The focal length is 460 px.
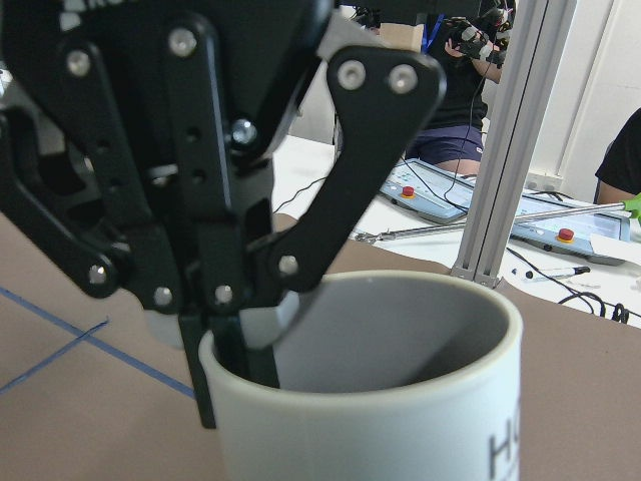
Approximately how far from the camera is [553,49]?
52.6cm

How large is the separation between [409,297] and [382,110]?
0.242ft

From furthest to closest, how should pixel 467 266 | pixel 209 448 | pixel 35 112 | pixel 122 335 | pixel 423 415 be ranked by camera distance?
pixel 467 266, pixel 122 335, pixel 209 448, pixel 35 112, pixel 423 415

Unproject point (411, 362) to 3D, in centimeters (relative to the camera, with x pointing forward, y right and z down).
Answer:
(15.0, 2.9, 4.0)

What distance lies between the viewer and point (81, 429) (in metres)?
0.462

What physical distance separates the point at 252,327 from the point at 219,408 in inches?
0.87

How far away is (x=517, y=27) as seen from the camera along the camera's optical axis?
532 millimetres

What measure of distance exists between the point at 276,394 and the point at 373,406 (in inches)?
0.74

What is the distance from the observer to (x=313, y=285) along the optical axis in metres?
0.111

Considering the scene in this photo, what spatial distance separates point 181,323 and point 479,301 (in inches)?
3.23

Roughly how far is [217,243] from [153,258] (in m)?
0.019

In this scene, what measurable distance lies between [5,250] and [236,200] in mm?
793

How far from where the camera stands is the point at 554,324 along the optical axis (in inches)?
25.22

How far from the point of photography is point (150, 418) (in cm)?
47.6

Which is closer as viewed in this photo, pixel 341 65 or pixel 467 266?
pixel 341 65

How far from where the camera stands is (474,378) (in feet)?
0.289

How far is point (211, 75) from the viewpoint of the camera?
0.294 feet

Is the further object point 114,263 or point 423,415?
point 114,263

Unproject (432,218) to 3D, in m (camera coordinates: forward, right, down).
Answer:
(1.088, 0.259, -0.047)

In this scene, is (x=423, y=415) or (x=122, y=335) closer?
(x=423, y=415)

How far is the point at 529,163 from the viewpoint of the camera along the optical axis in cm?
59.2

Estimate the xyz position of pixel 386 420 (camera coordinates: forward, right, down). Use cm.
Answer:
(8.2, 1.1, 3.2)

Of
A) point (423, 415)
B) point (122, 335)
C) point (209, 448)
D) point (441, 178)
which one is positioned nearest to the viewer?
point (423, 415)
